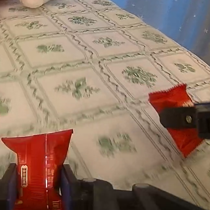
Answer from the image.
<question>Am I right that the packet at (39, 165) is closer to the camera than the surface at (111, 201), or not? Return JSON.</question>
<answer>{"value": false}</answer>
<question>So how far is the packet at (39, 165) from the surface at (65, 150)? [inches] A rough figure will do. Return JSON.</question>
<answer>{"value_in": 1}</answer>
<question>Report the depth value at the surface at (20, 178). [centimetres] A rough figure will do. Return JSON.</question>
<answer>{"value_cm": 13}</answer>
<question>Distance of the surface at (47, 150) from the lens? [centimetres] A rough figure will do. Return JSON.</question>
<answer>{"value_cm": 14}</answer>
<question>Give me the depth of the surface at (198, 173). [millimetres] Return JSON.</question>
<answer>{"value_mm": 233}</answer>
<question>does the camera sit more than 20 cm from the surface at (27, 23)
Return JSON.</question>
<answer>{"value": true}</answer>
